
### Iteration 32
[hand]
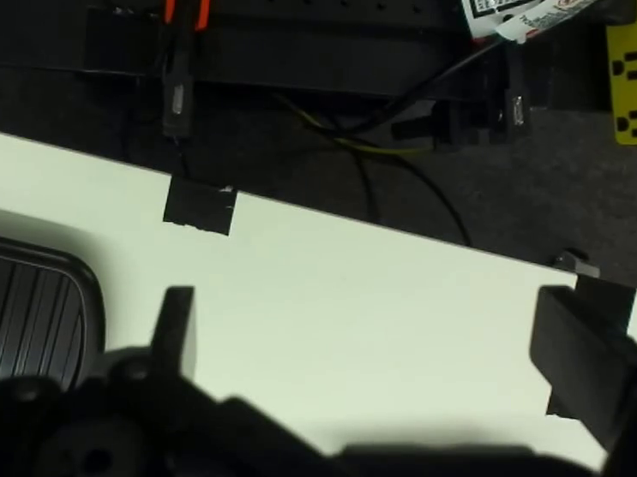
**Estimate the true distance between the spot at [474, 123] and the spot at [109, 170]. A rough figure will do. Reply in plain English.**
It comes to 28cm.

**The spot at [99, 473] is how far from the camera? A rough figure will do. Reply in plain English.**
Maybe 11cm.

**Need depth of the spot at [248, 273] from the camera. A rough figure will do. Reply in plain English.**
Estimated at 48cm.


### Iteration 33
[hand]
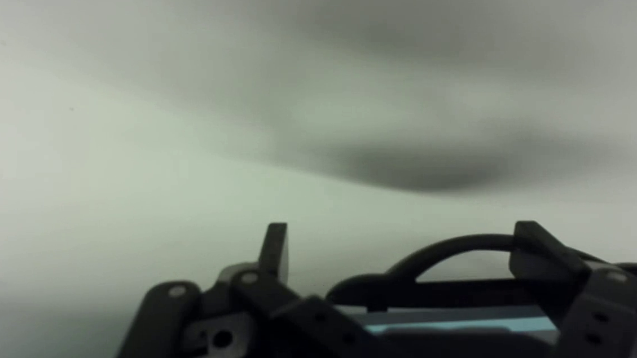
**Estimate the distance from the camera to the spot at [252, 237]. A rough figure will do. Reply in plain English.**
Maybe 22cm.

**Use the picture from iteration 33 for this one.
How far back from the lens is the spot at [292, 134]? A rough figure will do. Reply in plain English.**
It's 19cm away.

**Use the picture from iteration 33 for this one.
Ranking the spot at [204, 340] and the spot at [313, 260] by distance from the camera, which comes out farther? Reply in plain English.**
Farther: the spot at [313, 260]


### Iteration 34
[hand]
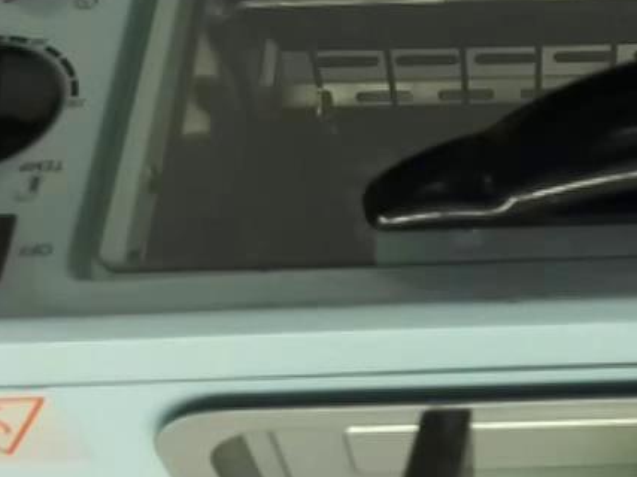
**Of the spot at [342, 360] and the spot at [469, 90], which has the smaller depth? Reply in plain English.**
Should be the spot at [342, 360].

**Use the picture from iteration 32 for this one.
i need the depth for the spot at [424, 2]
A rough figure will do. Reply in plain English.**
46cm or so.

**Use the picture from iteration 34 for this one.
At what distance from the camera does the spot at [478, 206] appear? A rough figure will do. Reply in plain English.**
20cm or so.

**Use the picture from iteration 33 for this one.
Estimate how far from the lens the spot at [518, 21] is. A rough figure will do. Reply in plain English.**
17cm, roughly.

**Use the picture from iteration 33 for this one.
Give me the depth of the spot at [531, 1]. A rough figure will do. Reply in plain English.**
Its depth is about 16cm.

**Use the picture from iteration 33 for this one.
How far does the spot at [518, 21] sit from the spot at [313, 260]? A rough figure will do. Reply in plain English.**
Around 15cm.

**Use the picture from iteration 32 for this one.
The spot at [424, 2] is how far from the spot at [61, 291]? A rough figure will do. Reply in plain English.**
Straight line: 34cm.

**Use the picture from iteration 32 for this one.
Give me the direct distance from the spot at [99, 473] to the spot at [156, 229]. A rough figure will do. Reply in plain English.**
Approximately 36cm.

